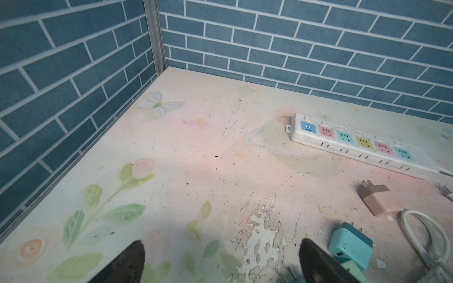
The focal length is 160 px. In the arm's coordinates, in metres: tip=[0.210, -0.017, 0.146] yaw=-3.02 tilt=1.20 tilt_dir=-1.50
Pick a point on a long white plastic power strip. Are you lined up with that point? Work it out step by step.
Long white plastic power strip: pixel (343, 139)
Spot straight below the gripper: (205, 274)
Gap right in the picture ~ 0.291 m
Gap up in the picture ~ 0.227 m
Picture right, in the arm's axes = (cos(yaw), sin(yaw)) = (cos(-3.02), sin(-3.02)) = (-0.993, -0.121)
Picture up, in the arm's axes = (-sin(yaw), cos(yaw)) = (0.121, -0.993)
Move = gap right * picture right + gap up * picture up = 0.291 * (-0.993, -0.121) + 0.227 * (0.121, -0.993) = (-0.261, -0.261) m
Target = tip + move = (0.210, -0.017) + (-0.261, -0.261) = (-0.051, -0.278) m
Distance to move = sqrt((-0.261)**2 + (-0.261)**2) = 0.369 m
Lined up (within 0.02 m)? 0.369 >= 0.02, so no
